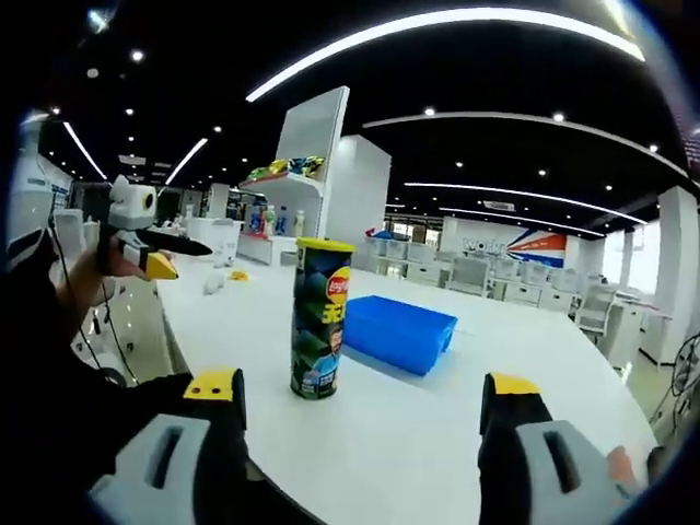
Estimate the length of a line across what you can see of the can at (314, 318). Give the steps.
Real span ≈ 6.1 cm
Endpoints: (292, 317), (343, 321)
Span in pixels = √((343 − 292)² + (321 − 317)²) = 51 px
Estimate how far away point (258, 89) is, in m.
1.891
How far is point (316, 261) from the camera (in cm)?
23.7
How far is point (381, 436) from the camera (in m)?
0.211
